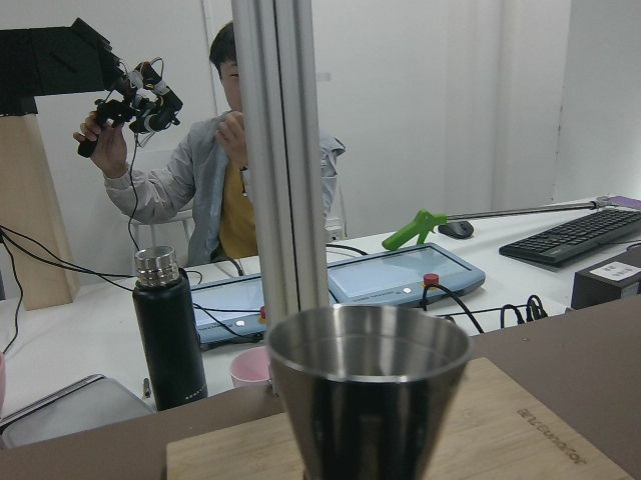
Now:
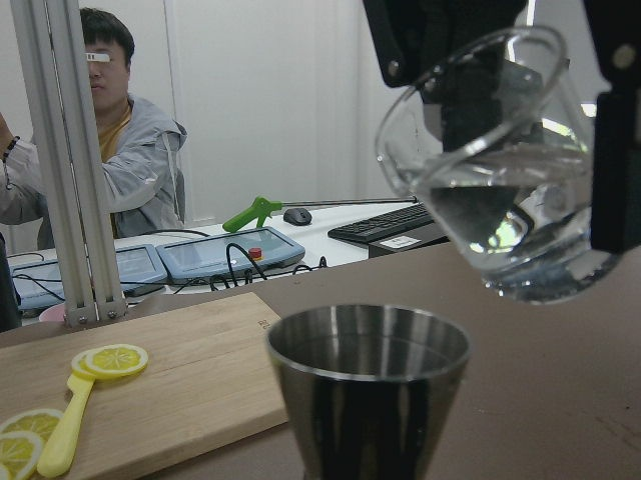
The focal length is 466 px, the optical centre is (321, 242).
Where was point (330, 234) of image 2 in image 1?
[503, 251]
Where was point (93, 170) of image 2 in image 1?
[312, 216]
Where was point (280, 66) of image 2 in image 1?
[409, 56]
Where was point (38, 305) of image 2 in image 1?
[213, 339]
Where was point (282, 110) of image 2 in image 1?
[410, 103]
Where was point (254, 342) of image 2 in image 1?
[530, 450]
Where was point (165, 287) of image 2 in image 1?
hidden
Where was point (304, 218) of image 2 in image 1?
[465, 230]
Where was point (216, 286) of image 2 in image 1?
hidden
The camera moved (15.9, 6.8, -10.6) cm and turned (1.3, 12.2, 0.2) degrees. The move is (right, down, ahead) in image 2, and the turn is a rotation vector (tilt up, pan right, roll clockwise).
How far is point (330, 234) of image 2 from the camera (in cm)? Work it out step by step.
In image 1: (503, 251)
Lens distortion: small
Without the rotation = (503, 251) rotated by (-1.3, -12.2, -0.2) degrees = (396, 260)
Disparity in x = 396 - 330 = 66 px
Pixels from centre = 396 - 321 = 75 px
Depth = (focal length * move right - pixels from centre * move ahead) / disparity = (466 * 15.9 - 75 * (-10.6)) / 66 = (7409.4 - (-795)) / 66 = 8204.4 / 66 = 124.3 cm
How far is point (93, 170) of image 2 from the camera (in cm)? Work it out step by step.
In image 1: (312, 216)
Lens distortion: small
Without the rotation = (312, 216) rotated by (-1.3, -12.2, -0.2) degrees = (211, 226)
Disparity in x = 211 - 93 = 118 px
Pixels from centre = 211 - 321 = -110 px
Depth = (focal length * move right - pixels from centre * move ahead) / disparity = (466 * 15.9 - (-110) * (-10.6)) / 118 = (7409.4 - 1166) / 118 = 6243.4 / 118 = 52.9 cm
